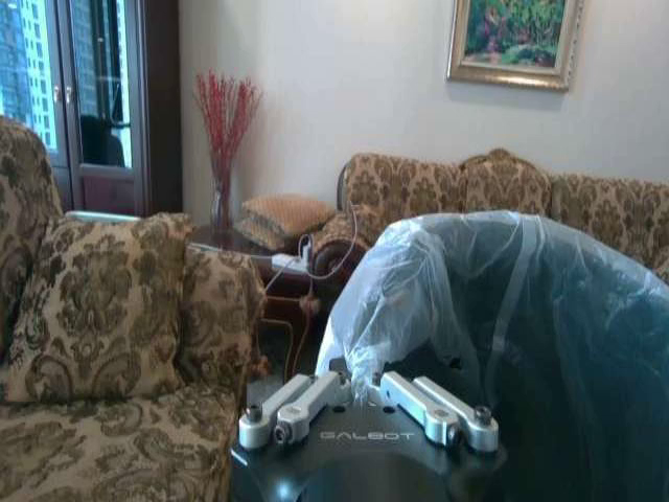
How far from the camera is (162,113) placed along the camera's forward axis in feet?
6.85

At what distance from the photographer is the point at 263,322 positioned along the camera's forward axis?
158.3cm

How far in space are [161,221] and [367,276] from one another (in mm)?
938

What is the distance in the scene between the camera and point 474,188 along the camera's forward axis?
2055 mm

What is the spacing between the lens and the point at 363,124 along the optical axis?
7.500 feet

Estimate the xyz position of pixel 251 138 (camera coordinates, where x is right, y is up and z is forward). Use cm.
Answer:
(-60.7, 59.1, 231.6)

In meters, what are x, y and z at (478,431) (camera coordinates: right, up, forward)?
(0.055, -0.053, 0.135)

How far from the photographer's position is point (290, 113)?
228.7 centimetres

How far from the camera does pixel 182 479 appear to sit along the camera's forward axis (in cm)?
66.2

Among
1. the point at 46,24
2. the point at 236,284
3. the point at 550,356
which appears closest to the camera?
the point at 550,356

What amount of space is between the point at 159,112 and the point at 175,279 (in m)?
1.47

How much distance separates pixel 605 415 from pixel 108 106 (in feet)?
8.04

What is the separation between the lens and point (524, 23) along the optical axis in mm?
2164

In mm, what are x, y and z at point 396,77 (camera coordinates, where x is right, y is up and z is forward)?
(373, 874, 2247)

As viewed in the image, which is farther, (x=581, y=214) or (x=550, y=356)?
(x=581, y=214)

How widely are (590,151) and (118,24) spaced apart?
3.00m

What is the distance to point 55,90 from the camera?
6.305ft

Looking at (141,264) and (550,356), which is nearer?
(550,356)

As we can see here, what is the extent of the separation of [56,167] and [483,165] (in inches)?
99.24

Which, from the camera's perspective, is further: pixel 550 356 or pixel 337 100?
pixel 337 100

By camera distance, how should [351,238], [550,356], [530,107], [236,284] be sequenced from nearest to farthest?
[550,356] < [236,284] < [351,238] < [530,107]

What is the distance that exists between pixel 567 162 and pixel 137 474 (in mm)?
2656

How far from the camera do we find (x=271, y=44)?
7.341 ft
